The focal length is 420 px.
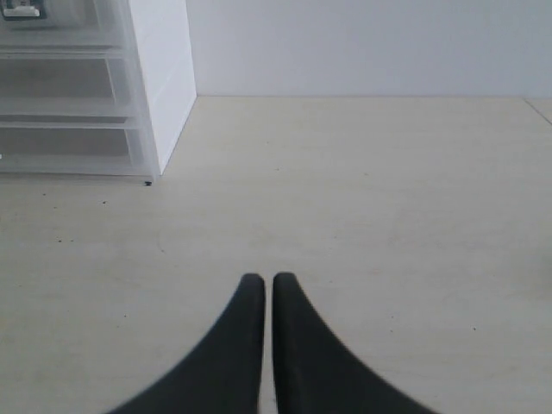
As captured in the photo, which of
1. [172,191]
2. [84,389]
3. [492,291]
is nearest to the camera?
[84,389]

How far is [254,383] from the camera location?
68 mm

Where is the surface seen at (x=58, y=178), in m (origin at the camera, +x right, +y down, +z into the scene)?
(-0.246, -0.013, 0.487)

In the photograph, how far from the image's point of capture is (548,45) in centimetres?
61.8

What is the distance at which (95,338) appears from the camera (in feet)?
1.031

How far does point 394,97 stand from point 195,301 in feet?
1.573

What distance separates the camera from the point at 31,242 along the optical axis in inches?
15.74

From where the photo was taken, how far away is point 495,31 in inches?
23.95

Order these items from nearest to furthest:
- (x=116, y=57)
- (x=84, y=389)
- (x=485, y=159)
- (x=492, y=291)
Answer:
(x=84, y=389)
(x=492, y=291)
(x=116, y=57)
(x=485, y=159)

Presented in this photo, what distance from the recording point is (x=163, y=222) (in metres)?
0.423

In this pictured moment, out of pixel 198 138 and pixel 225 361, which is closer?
pixel 225 361

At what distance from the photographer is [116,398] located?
27.7 centimetres

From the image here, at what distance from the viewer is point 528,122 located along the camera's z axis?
602mm

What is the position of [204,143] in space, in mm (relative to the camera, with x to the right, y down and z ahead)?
(-92, -60, 556)

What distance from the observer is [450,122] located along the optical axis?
0.603 metres

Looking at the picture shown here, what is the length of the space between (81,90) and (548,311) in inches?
18.15

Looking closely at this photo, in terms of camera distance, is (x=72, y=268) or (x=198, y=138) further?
(x=198, y=138)

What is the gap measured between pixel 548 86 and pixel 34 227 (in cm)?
72.0

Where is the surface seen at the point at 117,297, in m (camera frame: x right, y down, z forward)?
(-0.127, 0.087, 0.345)

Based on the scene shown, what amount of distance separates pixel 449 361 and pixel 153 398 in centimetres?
28.8

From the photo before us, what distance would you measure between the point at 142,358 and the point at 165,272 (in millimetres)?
82

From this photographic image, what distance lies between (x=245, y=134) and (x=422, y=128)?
0.795 ft

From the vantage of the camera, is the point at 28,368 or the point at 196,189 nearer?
the point at 28,368
